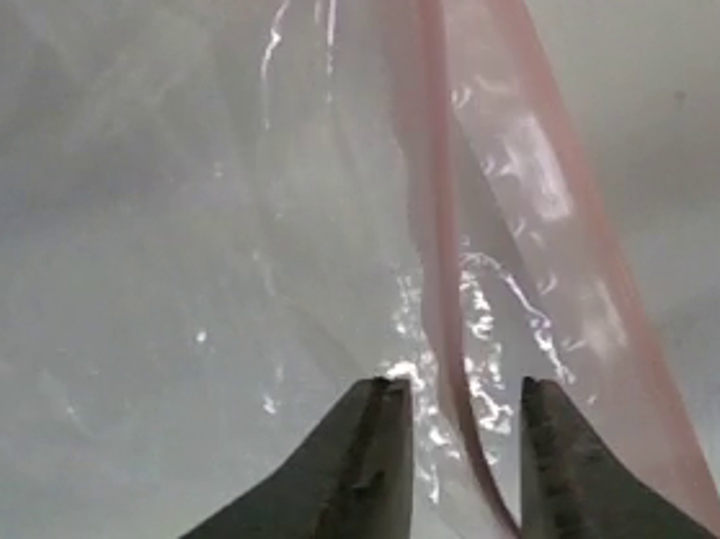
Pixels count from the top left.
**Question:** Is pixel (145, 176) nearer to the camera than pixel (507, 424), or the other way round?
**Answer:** Pixel (145, 176).

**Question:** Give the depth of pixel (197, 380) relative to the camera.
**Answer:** 22.2 cm.

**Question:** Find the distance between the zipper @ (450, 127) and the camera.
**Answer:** 21.6 cm.

